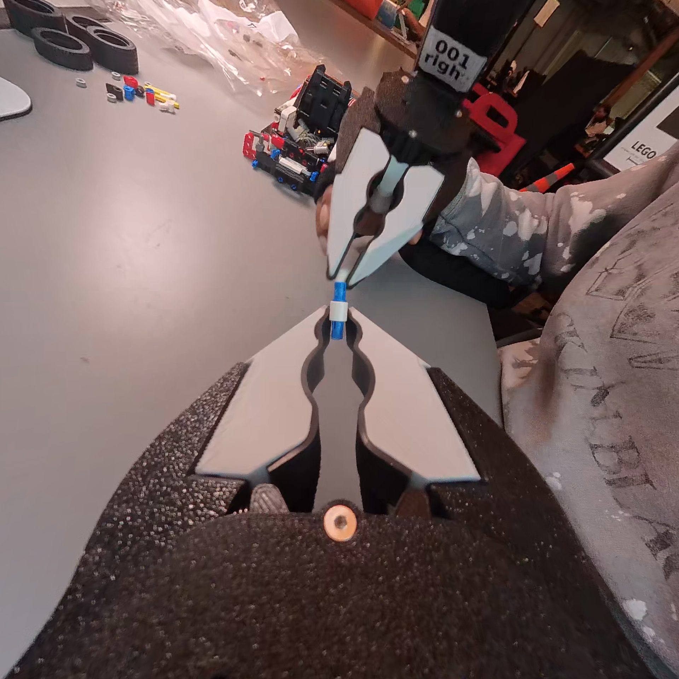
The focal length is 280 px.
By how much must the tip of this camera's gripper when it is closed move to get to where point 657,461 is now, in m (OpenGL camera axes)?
(0.199, -0.091, -0.026)

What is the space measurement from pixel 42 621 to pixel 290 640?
0.132 meters

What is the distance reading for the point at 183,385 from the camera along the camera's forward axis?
16.5cm

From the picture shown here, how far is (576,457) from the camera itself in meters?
0.205

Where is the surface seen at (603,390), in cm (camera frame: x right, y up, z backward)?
(20.1, -3.9, -21.6)

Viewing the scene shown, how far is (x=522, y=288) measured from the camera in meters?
0.397

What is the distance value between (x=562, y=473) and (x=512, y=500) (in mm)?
199

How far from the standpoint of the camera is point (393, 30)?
229.4cm

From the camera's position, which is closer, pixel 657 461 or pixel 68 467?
pixel 68 467

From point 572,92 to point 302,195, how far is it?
124.8 cm

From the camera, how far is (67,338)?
0.154 metres

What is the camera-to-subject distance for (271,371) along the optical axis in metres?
0.093

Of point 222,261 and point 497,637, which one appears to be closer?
point 497,637

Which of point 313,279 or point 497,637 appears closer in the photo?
point 497,637

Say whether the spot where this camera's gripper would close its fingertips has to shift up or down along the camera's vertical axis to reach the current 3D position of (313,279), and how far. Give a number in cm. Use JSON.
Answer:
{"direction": "up", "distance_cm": 4.1}

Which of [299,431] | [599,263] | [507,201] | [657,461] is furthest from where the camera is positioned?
[507,201]

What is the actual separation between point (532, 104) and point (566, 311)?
1.341 metres

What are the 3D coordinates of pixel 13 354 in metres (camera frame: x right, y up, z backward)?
(-0.161, -0.008, -0.141)

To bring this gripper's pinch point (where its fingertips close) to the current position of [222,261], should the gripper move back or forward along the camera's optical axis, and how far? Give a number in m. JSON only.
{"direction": "forward", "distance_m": 0.076}

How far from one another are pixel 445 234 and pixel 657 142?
19.41 inches

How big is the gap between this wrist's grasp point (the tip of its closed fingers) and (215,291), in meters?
0.110

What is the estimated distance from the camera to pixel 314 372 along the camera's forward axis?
0.106m

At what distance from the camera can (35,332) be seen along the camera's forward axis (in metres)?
0.150

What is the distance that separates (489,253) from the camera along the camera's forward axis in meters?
0.352

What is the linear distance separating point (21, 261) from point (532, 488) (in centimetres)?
26.1

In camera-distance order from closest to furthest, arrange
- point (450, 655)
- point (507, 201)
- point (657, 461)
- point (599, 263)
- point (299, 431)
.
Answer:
point (450, 655) → point (299, 431) → point (657, 461) → point (599, 263) → point (507, 201)

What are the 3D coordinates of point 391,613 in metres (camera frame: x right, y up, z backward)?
(0.008, -0.040, -0.042)
